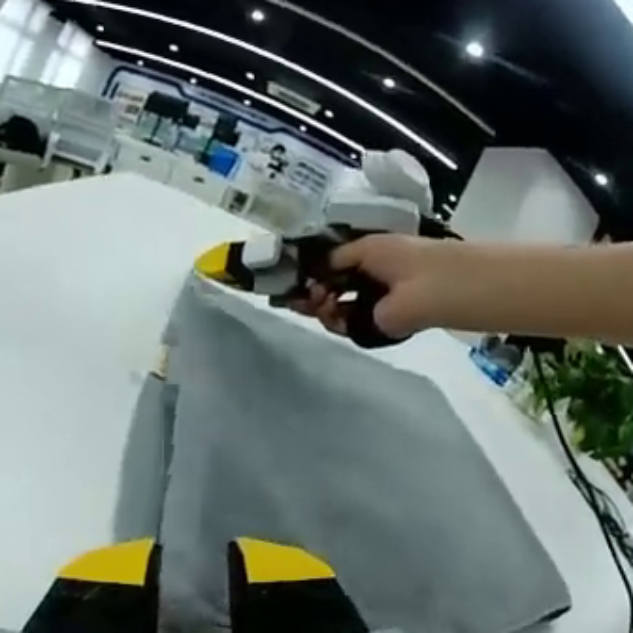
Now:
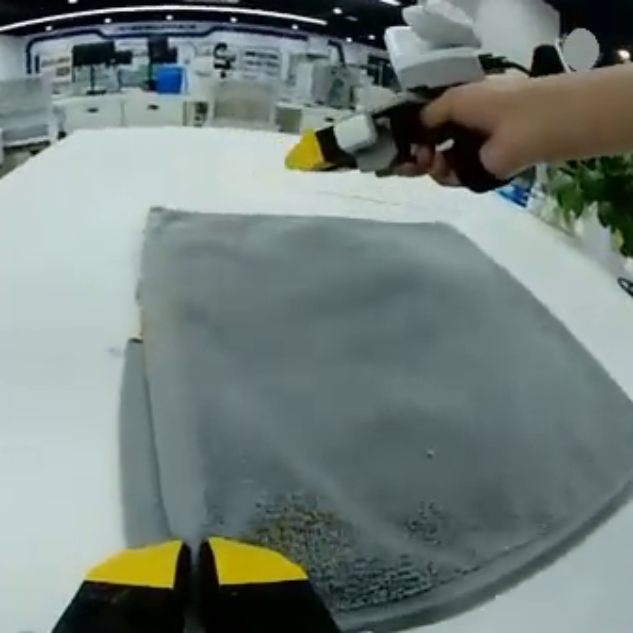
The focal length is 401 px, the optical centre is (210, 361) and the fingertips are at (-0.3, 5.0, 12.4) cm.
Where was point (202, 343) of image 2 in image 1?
[211, 401]
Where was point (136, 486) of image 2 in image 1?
[132, 502]
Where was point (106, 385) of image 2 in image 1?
[120, 406]
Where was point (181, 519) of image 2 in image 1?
[170, 540]
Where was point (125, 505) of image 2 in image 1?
[119, 516]
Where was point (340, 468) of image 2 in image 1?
[313, 535]
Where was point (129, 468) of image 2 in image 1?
[128, 483]
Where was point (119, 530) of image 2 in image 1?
[108, 535]
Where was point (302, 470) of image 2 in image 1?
[285, 527]
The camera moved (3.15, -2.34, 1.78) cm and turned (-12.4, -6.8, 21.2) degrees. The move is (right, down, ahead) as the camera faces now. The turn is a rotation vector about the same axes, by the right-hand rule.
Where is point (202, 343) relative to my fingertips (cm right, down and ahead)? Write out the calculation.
Same point in image 1: (211, 401)
Lens distortion: small
Without the rotation = (211, 401) rotated by (12.4, 6.8, -21.2) degrees = (257, 304)
Parallax in x = 257 − 202 = 55 px
Pixels from centre = 257 − 210 = 47 px
Depth = (focal length × move right − pixels from centre × move ahead) / parallax = (401 × 3.15 − 47 × 1.78) / 55 = (1263.15 − 83.66) / 55 = 1179.49 / 55 = 21.4 cm
Right of the camera = (x − centre x) × depth / focal length = (202 − 210) × 21.4 / 401 = -0.4 cm
Down from the camera = (y − centre y) × depth / focal length = (343 − 361) × 21.4 / 401 = -1.0 cm
From the fingertips = (right, down, depth) − fingertips = (-0.4, -1.0, 21.4) − (-0.3, 5.0, 12.4) = (-0.1, -6.0, 9.0) cm
Would closing now pinch that exact spot? no
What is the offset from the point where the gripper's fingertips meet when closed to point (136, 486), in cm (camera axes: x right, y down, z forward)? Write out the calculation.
Same point in image 1: (132, 502)
Lens distortion: small
Without the rotation = (132, 502) rotated by (12.4, 6.8, -21.2) degrees = (220, 420)
Parallax in x = 220 − 136 = 84 px
Pixels from centre = 220 − 210 = 10 px
Depth = (focal length × move right − pixels from centre × move ahead) / parallax = (401 × 3.15 − 10 × 1.78) / 84 = (1263.15 − 17.8) / 84 = 1245.35 / 84 = 14.8 cm
Right of the camera ≈ -2.9 cm
Down from the camera ≈ 4.9 cm
From the fingertips = (right, down, depth) − fingertips = (-2.9, 4.9, 14.8) − (-0.3, 5.0, 12.4) = (-2.6, -0.1, 2.4) cm
Would closing now pinch that exact spot? no
